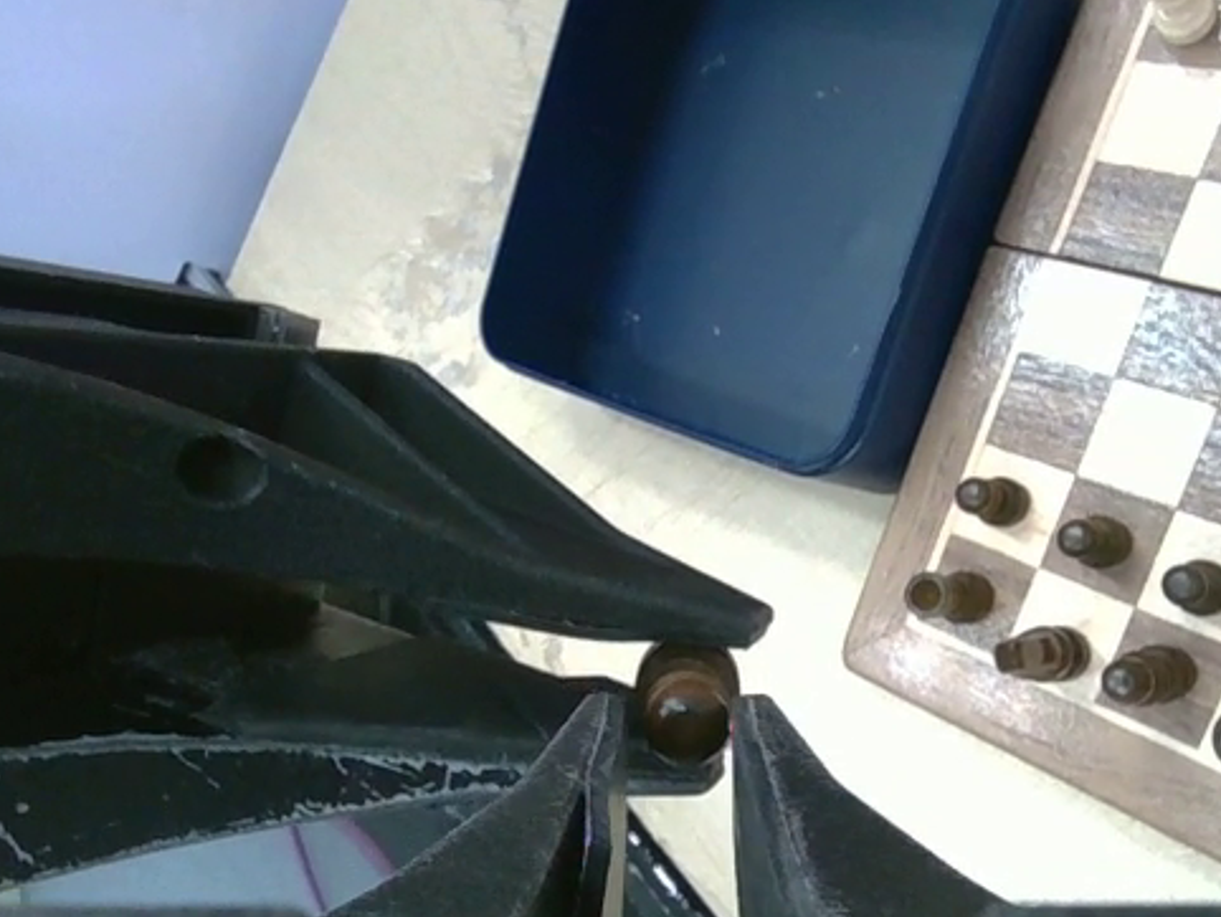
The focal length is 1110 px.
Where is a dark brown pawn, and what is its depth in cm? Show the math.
Location: (956, 596)
Edges: (905, 596), (994, 596)
Apparent size = 994 - 905 = 89 px
Real size: about 2.7 cm
Distance from the camera = focal length * real size / apparent size = 1110 * 2.7 / 89 = 33.7 cm
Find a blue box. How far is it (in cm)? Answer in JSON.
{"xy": [784, 115], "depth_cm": 41.9}
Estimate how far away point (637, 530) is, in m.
0.46
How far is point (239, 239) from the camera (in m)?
0.68
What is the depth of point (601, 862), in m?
0.11
